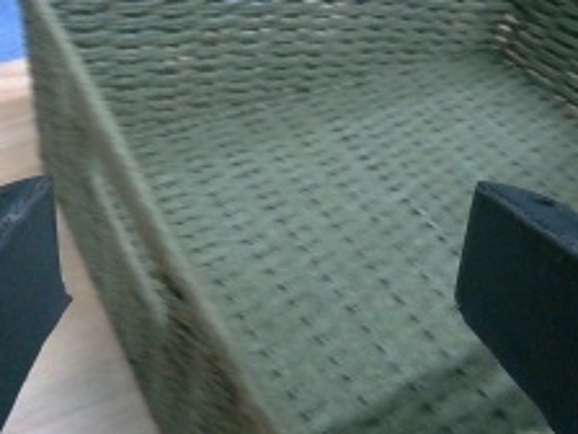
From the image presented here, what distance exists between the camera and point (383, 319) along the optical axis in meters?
0.29

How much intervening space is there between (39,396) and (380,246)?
7.51 inches

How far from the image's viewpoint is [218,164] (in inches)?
13.23

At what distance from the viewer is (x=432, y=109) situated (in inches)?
16.47

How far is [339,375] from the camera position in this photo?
0.26 meters

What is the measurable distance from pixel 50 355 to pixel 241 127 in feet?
0.61

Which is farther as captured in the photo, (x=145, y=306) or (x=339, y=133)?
(x=339, y=133)

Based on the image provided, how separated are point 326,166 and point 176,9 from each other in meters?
0.13

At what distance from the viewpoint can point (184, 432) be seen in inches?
7.80

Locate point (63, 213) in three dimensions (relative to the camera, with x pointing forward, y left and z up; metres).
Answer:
(0.290, 0.122, 0.002)

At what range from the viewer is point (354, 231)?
0.33m

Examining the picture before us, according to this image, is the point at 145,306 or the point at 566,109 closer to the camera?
the point at 145,306

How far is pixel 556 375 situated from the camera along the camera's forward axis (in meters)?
0.09

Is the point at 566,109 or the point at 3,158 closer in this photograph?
the point at 3,158

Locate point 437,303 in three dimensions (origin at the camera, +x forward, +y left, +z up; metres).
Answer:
(0.304, -0.075, -0.044)

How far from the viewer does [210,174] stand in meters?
0.33

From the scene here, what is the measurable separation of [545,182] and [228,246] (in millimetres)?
221

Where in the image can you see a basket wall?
[104, 207]
